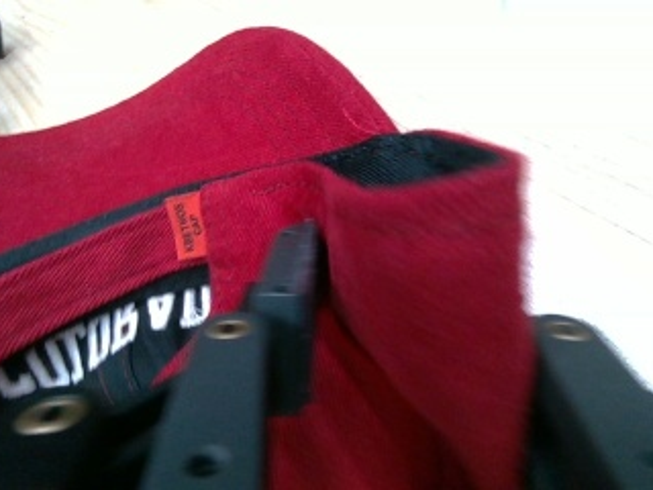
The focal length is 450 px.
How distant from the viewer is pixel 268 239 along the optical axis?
12.2 centimetres

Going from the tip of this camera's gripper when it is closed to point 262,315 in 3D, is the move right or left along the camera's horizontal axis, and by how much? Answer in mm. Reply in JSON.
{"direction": "left", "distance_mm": 22}

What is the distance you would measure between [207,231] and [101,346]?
0.039m

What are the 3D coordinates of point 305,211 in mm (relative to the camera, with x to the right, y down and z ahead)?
(-6, -9, 122)

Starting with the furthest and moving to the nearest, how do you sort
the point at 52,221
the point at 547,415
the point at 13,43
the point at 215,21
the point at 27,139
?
the point at 13,43, the point at 215,21, the point at 27,139, the point at 52,221, the point at 547,415

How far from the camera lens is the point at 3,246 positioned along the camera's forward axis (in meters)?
0.156

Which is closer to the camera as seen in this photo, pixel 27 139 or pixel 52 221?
pixel 52 221

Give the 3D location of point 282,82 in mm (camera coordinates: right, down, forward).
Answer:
(-16, -59, 162)

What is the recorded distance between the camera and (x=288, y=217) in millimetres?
124

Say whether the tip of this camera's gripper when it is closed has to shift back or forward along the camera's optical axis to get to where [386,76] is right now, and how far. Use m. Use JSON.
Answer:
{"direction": "forward", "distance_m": 0.052}

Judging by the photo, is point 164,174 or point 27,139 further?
point 27,139

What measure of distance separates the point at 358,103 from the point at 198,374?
0.357 feet

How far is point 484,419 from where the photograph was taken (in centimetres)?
6.9

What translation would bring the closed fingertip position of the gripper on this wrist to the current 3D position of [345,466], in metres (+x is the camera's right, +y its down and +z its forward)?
(-0.007, 0.037, -0.026)

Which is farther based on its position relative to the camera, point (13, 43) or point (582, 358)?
point (13, 43)

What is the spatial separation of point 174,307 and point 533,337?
0.087m

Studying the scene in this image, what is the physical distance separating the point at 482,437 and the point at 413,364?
17mm

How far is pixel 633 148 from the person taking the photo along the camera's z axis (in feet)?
0.410

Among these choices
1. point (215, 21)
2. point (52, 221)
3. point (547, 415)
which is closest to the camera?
point (547, 415)

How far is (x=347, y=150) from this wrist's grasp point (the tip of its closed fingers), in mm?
35

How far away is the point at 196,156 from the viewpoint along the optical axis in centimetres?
16.6

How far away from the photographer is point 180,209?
12.6 cm

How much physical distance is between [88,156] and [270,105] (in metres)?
0.077

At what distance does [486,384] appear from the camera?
0.070 meters

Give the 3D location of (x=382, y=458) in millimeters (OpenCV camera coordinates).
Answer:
(11, 42, 87)

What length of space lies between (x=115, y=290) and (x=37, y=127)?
0.450 ft

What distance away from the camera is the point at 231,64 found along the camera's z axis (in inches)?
6.85
